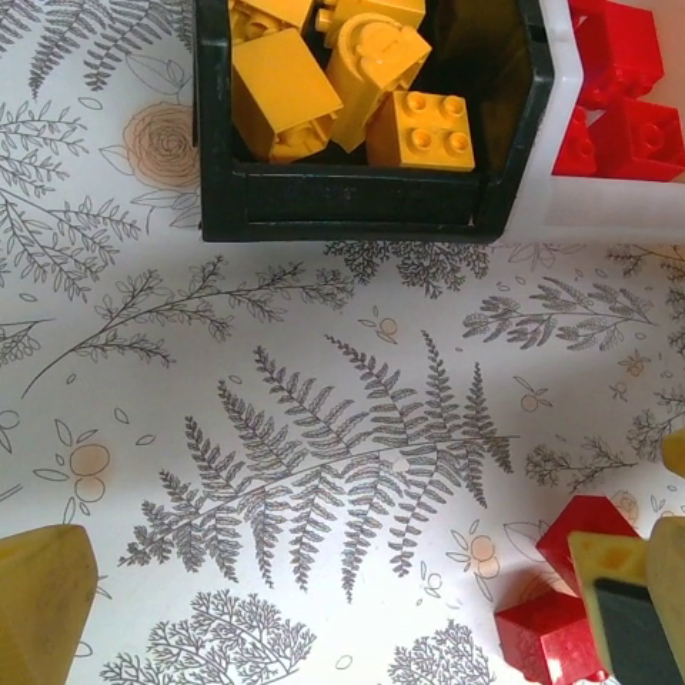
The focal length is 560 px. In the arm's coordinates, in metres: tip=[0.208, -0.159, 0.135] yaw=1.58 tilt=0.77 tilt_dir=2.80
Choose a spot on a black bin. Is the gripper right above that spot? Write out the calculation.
Black bin: pixel (491, 53)
Where the gripper would land: (264, 518)
Gap right in the picture ≈ 0.072 m
Gap up in the picture ≈ 0.171 m
Picture right, in the arm's axes = (cos(yaw), sin(yaw)) = (cos(1.58), sin(1.58)) = (-0.009, 1.000)
Picture up, in the arm's axes = (-sin(yaw), cos(yaw)) = (-1.000, -0.009)
Move = gap right × picture right + gap up × picture up = 0.072 × (-0.009, 1.000) + 0.171 × (-1.000, -0.009) = (-0.172, 0.070) m
New position = tip + move = (0.208, -0.159) + (-0.172, 0.070) = (0.036, -0.089) m
Distance to move = √((-0.172)² + 0.070²) = 0.186 m
Lined up (within 0.02 m)? 0.186 ≥ 0.02, so no
